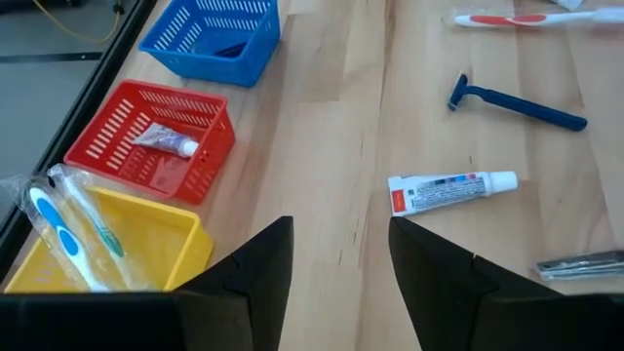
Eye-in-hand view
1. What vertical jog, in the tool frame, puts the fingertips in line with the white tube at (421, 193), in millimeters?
Down by 49 millimeters.
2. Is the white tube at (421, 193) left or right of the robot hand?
Right.
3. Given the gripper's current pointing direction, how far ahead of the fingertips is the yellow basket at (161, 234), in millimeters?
183 millimeters.
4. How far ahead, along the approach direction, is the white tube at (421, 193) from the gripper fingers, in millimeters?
154 millimeters.
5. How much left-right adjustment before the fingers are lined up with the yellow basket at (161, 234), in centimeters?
Left by 16.7 centimeters.
